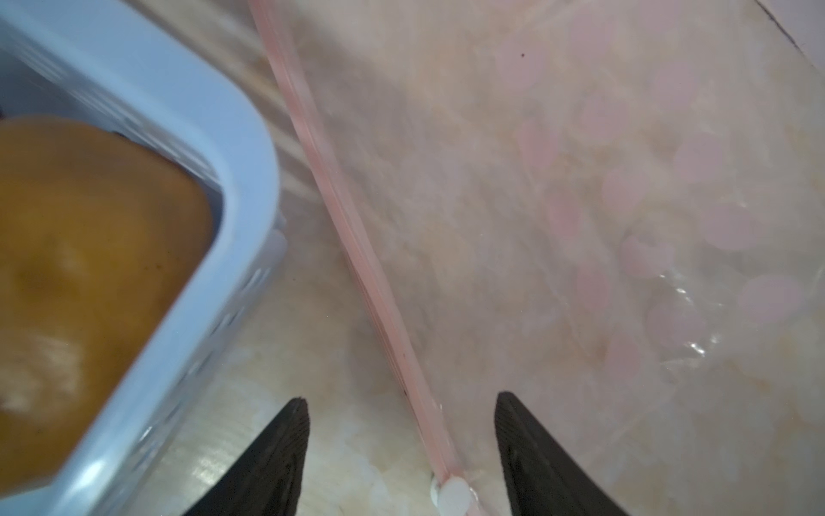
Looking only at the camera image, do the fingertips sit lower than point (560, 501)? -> No.
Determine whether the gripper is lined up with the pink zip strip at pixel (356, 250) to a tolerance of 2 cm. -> No.
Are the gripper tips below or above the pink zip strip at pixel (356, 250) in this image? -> Below.
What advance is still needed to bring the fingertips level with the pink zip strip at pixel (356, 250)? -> 2.0 in.
